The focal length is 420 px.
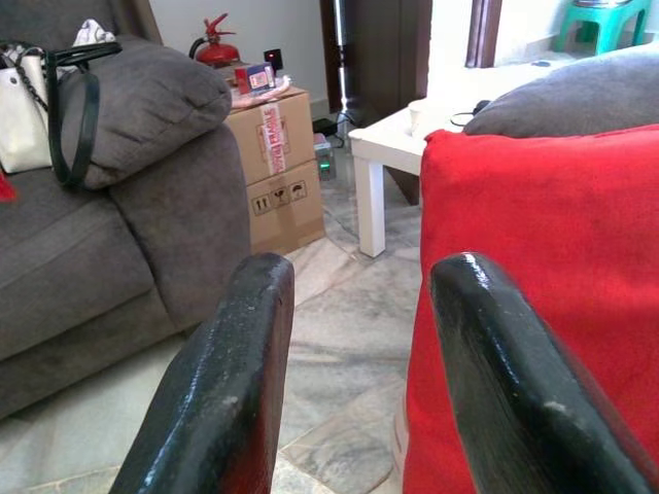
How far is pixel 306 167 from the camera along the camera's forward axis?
99.8 cm

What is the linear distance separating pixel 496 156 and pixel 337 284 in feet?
2.21

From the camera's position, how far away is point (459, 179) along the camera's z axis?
13.02 inches

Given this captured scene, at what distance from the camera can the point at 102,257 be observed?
24.66 inches

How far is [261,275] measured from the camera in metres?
0.09

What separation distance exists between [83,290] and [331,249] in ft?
1.90

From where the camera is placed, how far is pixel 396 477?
61.8 cm

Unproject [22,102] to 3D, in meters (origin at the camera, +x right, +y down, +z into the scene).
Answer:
(-0.463, -0.213, 0.621)

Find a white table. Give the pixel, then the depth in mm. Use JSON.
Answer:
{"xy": [385, 150], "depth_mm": 843}

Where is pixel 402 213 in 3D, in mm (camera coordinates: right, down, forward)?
(195, -88, 1170)

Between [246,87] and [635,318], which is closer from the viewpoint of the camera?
[635,318]

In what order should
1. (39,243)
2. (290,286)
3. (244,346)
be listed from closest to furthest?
(244,346), (290,286), (39,243)

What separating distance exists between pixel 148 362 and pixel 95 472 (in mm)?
211

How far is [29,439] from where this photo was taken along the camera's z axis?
0.72 metres

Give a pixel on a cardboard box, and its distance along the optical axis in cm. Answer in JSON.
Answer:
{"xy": [273, 171], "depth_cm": 95.1}

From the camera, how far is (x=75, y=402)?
77.6 cm

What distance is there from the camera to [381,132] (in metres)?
0.88

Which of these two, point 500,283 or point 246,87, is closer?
point 500,283

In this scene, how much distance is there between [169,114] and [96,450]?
1.865 ft
